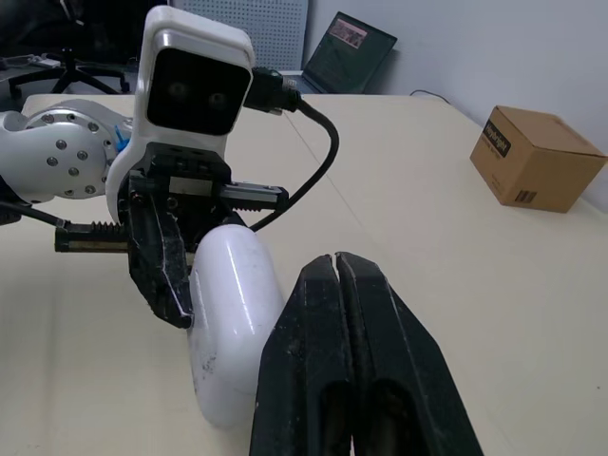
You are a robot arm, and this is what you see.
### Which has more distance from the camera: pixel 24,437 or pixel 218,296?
pixel 24,437

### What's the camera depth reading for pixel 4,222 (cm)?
22.9 cm

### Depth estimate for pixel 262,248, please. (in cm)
12.7 cm

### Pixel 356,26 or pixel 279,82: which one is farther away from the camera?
pixel 356,26

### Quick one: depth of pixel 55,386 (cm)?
24.8 cm

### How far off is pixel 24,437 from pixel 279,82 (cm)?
25.7 cm

